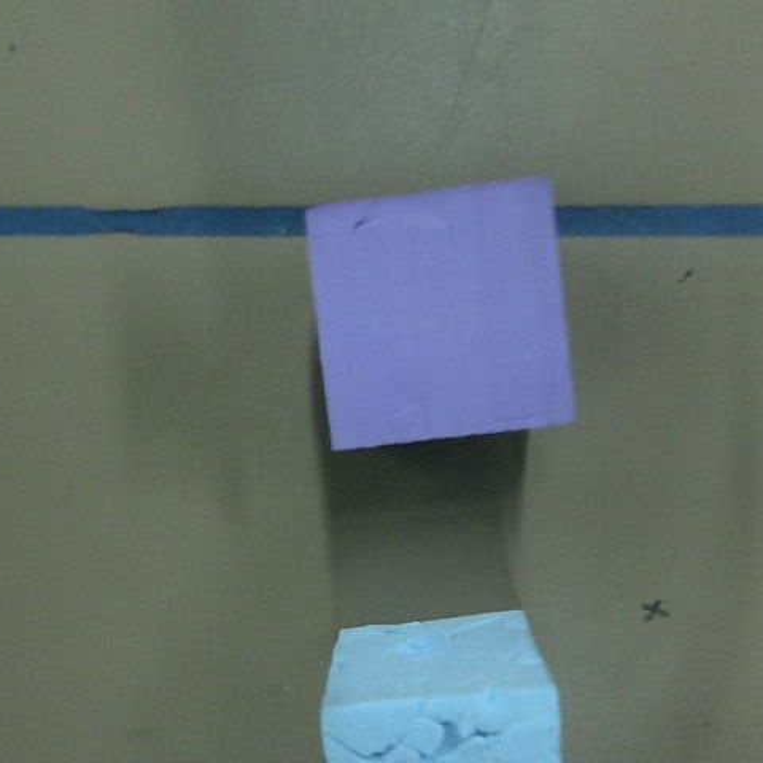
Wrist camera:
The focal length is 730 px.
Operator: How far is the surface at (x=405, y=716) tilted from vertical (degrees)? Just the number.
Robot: 87
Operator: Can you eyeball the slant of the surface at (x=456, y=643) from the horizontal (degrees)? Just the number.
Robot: 89
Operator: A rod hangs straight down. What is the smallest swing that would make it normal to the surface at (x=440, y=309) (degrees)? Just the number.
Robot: 1
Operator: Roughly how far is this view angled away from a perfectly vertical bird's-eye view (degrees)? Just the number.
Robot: 1
